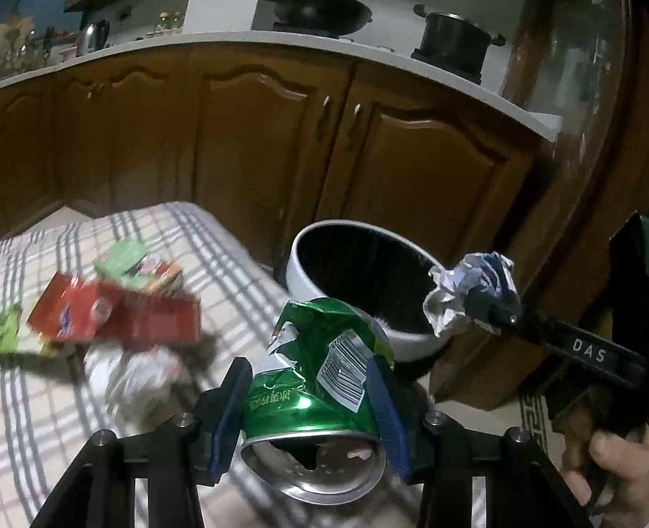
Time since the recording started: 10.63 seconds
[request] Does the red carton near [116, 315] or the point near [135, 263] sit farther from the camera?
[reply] the point near [135, 263]
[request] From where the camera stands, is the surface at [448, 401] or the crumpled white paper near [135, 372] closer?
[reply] the crumpled white paper near [135, 372]
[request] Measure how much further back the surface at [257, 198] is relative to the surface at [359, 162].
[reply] 12.2 cm
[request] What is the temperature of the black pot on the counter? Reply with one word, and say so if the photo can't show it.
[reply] Unknown
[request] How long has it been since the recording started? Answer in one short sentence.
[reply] It has been 10.63 seconds since the recording started.
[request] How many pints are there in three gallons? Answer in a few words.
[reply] 24 pints
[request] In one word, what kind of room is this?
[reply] Kitchen
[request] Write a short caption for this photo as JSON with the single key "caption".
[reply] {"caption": "Clearing up litter in a home with wooden cabinets"}
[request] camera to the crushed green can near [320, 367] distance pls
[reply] 10.6 cm
